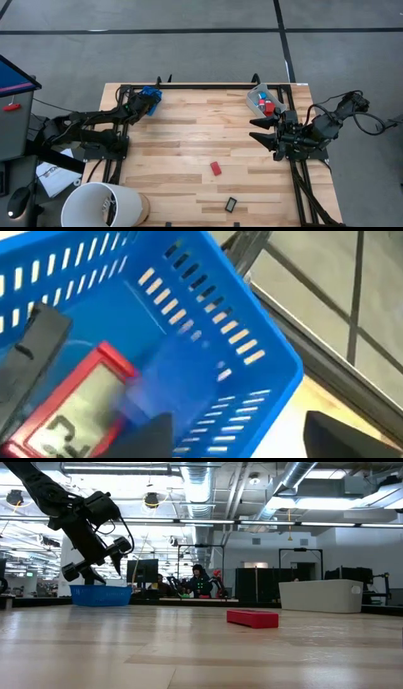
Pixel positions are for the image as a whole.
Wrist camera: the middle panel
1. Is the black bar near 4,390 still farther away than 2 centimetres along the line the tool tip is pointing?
no
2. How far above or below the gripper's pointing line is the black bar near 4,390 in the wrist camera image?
up by 0.9 centimetres
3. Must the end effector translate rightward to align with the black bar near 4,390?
no
